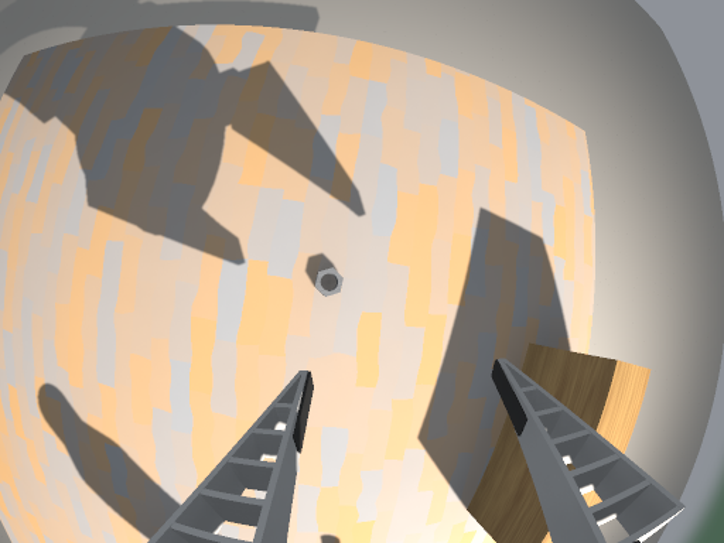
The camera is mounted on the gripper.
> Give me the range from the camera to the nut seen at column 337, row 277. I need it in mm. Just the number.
153
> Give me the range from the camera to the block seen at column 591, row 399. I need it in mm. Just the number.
121
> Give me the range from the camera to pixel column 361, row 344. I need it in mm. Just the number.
161
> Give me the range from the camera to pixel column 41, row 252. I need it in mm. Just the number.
120
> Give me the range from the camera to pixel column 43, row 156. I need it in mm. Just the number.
120
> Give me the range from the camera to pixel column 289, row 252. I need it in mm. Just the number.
155
